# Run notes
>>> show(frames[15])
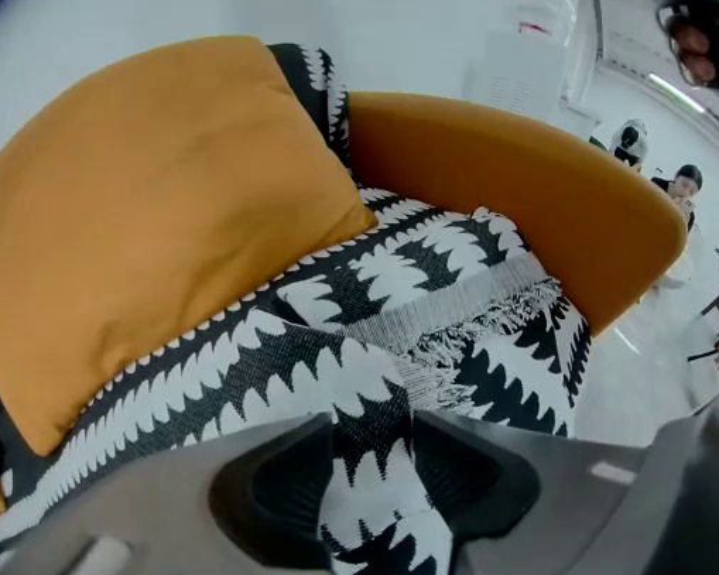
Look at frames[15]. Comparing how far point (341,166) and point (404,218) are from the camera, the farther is point (404,218).
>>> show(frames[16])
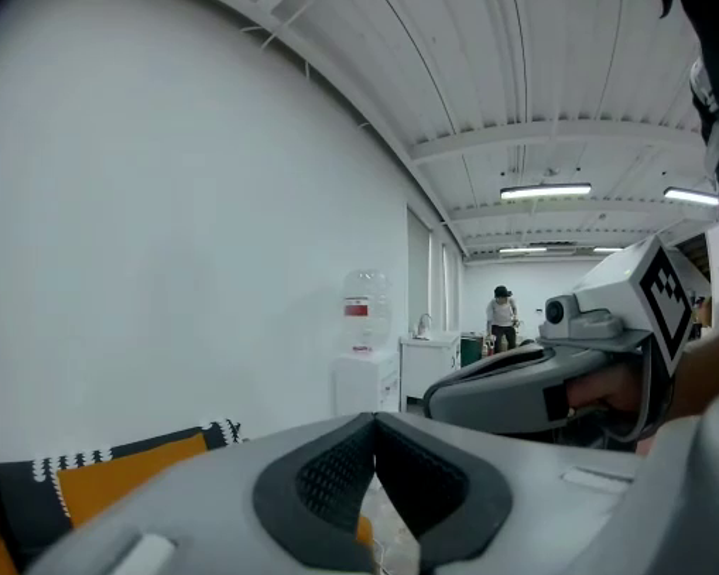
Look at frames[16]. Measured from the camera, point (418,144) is 91 inches away.
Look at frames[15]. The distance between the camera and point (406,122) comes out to 11 inches.
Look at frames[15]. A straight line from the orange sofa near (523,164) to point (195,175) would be 13 inches long.
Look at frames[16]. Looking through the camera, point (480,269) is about 192 inches away.
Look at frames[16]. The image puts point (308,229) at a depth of 45 inches.
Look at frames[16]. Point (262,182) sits 36 inches from the camera.
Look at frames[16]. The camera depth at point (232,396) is 28 inches.
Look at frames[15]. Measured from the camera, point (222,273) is 7 inches away.
